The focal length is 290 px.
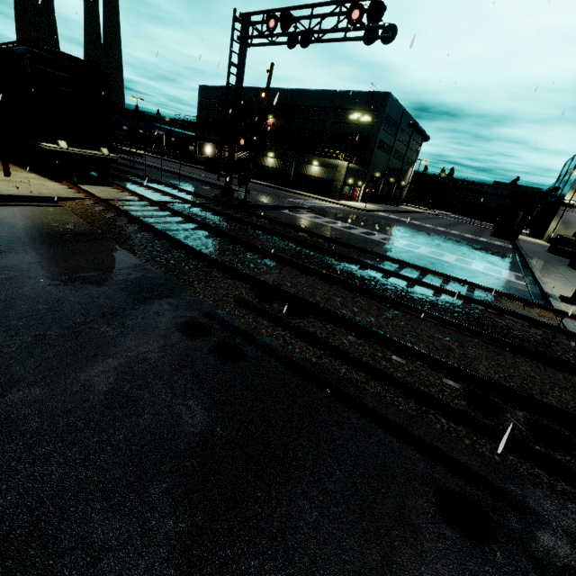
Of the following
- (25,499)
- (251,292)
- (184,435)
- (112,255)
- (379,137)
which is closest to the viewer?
(25,499)

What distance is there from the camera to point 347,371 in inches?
176

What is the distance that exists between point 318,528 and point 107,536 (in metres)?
1.63

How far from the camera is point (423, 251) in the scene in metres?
16.3

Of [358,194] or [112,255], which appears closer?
[112,255]

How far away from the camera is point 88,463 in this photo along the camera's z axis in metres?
2.57

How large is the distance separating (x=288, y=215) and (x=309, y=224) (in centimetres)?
237

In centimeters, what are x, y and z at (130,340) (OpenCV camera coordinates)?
(-231, 77, 423)

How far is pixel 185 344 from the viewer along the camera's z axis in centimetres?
440

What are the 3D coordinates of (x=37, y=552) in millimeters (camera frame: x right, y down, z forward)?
(-1724, 1817, 1981)

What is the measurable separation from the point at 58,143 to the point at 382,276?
1450cm

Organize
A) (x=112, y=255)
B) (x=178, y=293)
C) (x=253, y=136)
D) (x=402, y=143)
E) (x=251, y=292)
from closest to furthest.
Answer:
(x=178, y=293), (x=251, y=292), (x=112, y=255), (x=253, y=136), (x=402, y=143)

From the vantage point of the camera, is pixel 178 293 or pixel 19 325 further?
pixel 178 293

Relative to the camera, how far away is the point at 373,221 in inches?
1011

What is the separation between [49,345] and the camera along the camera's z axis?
3824 mm

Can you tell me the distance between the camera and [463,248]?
67.7 feet

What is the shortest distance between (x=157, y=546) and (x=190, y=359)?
2207mm

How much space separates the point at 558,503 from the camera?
3.12 meters

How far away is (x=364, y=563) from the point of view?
2.28 m

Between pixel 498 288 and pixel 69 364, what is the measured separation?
1384 centimetres

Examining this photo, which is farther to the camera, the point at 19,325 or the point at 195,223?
the point at 195,223

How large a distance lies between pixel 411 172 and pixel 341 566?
7004 cm

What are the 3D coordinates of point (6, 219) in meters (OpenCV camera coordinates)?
(-7.77, -1.90, 7.96)
